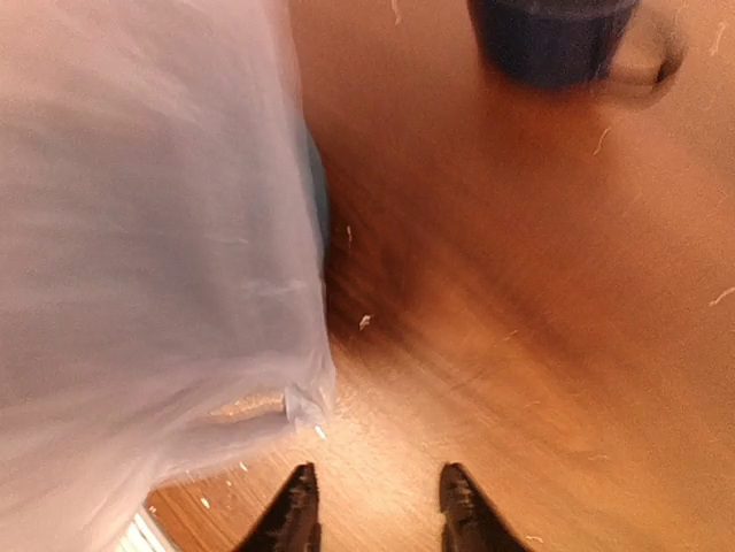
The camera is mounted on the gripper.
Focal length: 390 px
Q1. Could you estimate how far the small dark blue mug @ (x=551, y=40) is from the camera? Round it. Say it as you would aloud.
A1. Fourteen centimetres.

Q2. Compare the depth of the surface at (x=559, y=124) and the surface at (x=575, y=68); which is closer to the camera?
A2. The surface at (x=575, y=68).

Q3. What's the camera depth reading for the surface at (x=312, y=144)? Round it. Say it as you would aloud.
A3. Twenty-three centimetres.

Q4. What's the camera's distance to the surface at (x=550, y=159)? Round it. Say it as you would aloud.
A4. Eighteen centimetres.

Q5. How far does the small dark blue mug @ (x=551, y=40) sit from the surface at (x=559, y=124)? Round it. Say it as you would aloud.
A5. Six centimetres.

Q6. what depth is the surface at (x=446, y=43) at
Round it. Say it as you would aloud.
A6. Twenty-one centimetres.

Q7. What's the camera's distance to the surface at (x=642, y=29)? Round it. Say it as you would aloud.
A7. Seventeen centimetres.

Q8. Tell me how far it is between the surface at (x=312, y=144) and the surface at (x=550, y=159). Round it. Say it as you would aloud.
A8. Fourteen centimetres.

